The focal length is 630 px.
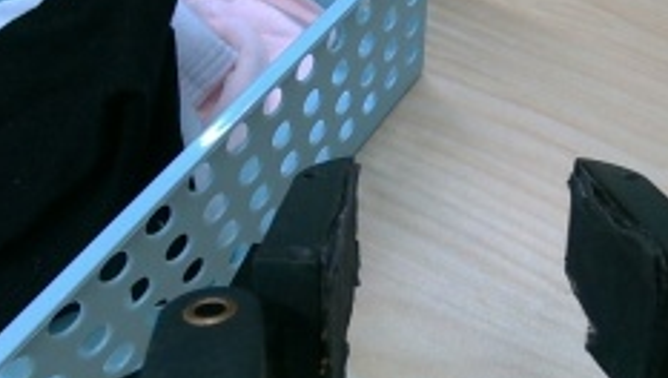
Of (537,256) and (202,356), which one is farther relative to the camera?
(537,256)

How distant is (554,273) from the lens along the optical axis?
0.213m

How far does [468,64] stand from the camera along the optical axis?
27.0 cm

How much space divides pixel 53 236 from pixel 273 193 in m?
0.074

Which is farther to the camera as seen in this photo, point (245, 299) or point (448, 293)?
point (448, 293)

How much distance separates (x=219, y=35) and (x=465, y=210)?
122 millimetres

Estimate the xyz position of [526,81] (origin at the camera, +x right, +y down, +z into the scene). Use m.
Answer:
(0.083, -0.047, 0.261)

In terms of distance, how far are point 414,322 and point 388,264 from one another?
0.023 metres

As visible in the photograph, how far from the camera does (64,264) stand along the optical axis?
0.698 ft

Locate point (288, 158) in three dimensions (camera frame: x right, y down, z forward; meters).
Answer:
(-0.014, -0.010, 0.205)

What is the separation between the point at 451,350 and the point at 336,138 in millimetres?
84

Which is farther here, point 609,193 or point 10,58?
point 10,58

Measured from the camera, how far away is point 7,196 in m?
0.217

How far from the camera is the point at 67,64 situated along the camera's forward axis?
22.0 cm

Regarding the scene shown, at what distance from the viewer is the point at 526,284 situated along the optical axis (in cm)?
21.2

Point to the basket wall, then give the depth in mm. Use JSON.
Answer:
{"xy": [276, 161], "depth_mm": 196}

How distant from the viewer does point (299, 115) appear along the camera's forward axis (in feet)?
0.631

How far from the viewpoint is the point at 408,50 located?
0.777 ft
